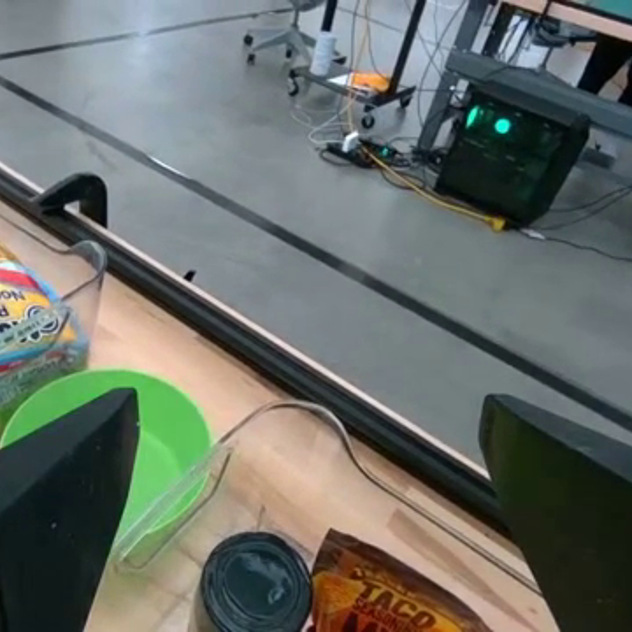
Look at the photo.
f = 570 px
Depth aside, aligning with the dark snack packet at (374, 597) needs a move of 4.0cm to the right and 14.9cm down.
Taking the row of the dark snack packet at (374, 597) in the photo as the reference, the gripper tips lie above it.
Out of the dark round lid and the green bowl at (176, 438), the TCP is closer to the dark round lid.
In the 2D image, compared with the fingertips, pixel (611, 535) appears lower.
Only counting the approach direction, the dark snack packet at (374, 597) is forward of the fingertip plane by 9.6cm.
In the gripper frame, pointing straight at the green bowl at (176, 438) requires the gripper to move down.
